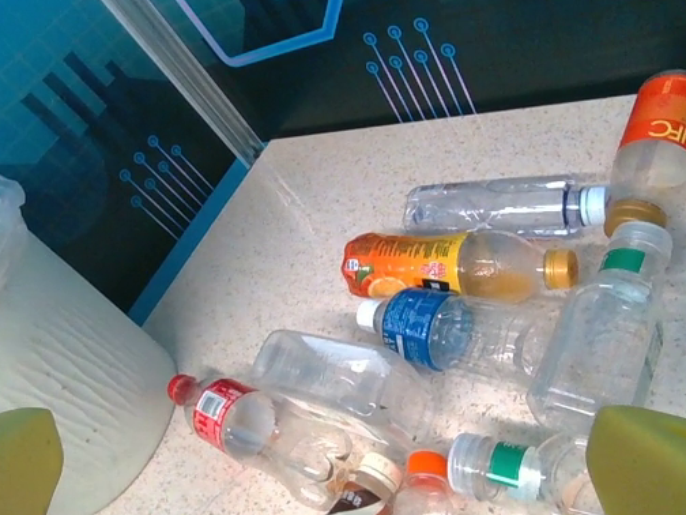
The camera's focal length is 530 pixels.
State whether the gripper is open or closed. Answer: Open, with fingers spread apart
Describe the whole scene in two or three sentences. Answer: A collection of clear plastic bottles and a clear plastic container lies on a pale speckled surface, with some of the bottles carrying red, blue, orange or green labels. A large whitish object with a wavy texture stands at the left, and dark panels with blue circuit-like graphics form the background. Two yellow-green gripper fingertips show at the lower left and right edges.
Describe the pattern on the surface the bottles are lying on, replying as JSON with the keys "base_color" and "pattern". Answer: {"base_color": "off-white", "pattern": "speckled"}
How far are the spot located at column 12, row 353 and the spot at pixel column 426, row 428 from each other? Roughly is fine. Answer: Approximately 36 cm.
